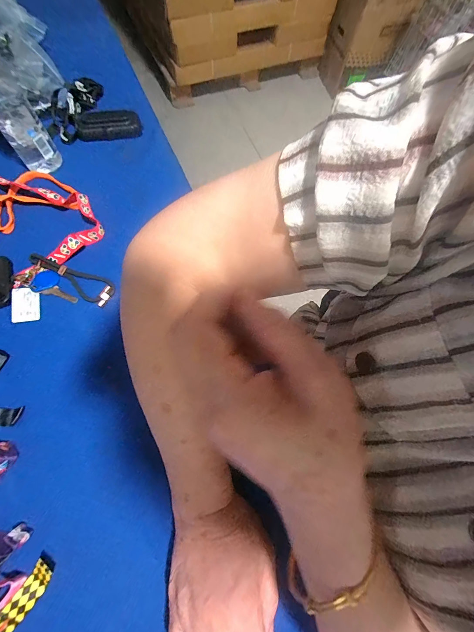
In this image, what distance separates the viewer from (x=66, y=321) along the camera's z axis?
369 millimetres

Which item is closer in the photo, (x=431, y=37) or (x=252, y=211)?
(x=252, y=211)

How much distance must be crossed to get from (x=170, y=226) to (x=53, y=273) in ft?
0.949

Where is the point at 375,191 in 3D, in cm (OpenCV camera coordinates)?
(6.1, -5.5, 12.2)

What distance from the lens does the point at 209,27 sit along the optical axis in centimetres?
147.0

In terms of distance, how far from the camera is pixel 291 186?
0.477 ft

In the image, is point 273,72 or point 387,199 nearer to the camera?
point 387,199

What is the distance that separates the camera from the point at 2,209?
429 millimetres

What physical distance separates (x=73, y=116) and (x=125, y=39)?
6.588 feet

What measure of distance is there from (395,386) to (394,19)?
2339mm

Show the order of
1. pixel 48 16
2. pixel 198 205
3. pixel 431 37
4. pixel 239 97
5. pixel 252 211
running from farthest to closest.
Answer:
pixel 239 97, pixel 431 37, pixel 48 16, pixel 198 205, pixel 252 211

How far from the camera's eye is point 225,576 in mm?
231

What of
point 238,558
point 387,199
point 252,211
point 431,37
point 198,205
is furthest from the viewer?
point 431,37

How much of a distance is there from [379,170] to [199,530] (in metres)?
0.299

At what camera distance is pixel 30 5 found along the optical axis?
0.533 meters

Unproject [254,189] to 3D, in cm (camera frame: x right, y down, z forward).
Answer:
(1.0, -7.5, 16.4)

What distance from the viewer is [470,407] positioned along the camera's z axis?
5.56 inches

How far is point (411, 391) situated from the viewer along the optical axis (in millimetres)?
155

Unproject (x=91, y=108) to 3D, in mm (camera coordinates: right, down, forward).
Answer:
(-274, -390, 523)

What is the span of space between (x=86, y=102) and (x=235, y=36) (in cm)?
157.9

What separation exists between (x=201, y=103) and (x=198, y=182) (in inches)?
26.07

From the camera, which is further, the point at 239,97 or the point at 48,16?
the point at 239,97

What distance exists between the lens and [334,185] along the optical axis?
5.17 inches
